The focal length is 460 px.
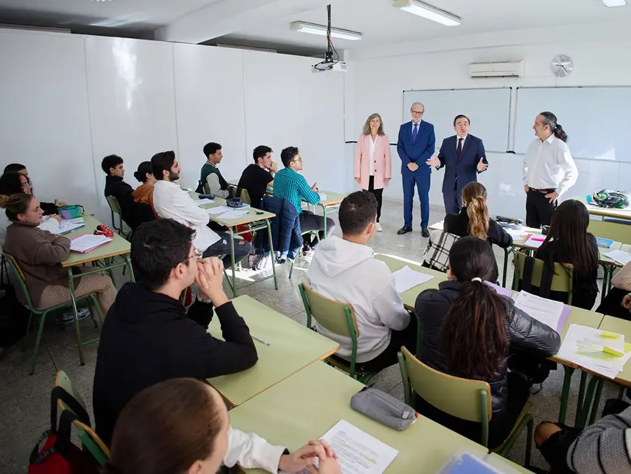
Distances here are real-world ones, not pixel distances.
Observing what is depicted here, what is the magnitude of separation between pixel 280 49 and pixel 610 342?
7659 millimetres

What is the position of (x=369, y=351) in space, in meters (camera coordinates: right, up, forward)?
(0.28, -0.60, 2.41)

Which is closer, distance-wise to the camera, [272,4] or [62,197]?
[272,4]

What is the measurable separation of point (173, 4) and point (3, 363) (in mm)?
3676

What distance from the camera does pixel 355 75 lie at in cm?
877

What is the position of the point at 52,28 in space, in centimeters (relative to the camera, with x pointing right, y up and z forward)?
(-319, 253, 587)

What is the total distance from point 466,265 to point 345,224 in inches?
32.5

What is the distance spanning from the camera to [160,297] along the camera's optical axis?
1.60 metres

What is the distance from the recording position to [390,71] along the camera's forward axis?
8.13m

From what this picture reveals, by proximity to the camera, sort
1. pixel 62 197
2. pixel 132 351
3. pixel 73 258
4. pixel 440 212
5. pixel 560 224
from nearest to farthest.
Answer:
1. pixel 132 351
2. pixel 560 224
3. pixel 73 258
4. pixel 62 197
5. pixel 440 212

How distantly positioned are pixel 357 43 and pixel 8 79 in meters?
5.08

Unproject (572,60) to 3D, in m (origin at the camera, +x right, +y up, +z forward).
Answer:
(3.39, 2.32, 5.89)

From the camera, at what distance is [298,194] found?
4.92 meters

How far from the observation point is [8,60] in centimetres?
535

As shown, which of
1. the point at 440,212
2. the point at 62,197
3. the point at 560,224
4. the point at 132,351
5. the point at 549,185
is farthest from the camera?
the point at 440,212

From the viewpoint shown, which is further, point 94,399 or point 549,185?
point 549,185

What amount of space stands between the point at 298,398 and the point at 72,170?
533 cm

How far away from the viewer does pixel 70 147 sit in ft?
19.2

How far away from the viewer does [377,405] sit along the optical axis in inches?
61.1

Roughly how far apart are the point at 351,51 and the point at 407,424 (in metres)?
8.21

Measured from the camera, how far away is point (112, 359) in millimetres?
1556

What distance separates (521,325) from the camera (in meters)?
1.83
